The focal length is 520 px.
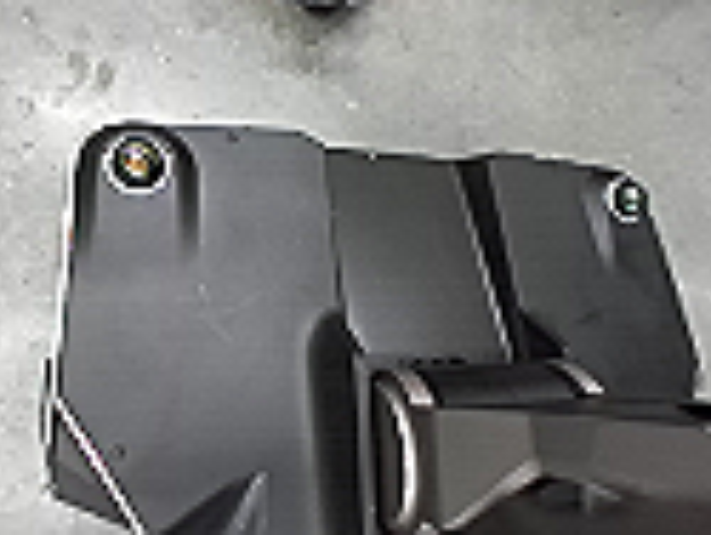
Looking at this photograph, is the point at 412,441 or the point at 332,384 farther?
the point at 332,384

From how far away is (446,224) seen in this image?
1.916 feet

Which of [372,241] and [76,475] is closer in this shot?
[76,475]

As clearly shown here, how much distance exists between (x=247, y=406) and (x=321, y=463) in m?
0.074

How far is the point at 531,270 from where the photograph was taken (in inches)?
21.86

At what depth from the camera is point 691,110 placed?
3.936 ft

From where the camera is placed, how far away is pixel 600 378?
1.748 ft

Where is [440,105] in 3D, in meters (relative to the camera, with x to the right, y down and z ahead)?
(0.155, -0.296, 0.948)

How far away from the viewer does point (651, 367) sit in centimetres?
57.0

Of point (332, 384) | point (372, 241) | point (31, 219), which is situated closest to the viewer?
point (332, 384)

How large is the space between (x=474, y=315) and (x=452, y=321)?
0.029 meters

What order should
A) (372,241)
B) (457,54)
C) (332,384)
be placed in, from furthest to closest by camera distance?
(457,54) → (372,241) → (332,384)

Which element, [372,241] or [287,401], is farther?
[372,241]

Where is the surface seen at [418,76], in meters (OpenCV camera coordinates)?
(0.113, -0.346, 0.942)

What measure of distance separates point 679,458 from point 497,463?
0.333 feet

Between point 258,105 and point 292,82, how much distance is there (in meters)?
0.075

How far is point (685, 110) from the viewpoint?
1.191 meters

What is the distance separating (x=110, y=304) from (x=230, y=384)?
0.115m

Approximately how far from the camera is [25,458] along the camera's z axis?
62.9cm

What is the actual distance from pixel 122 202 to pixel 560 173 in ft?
1.583

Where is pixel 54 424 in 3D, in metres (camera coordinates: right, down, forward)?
(-0.224, 0.116, 0.375)

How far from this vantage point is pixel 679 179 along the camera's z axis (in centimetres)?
114.0

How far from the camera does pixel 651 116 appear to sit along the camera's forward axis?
1148 millimetres
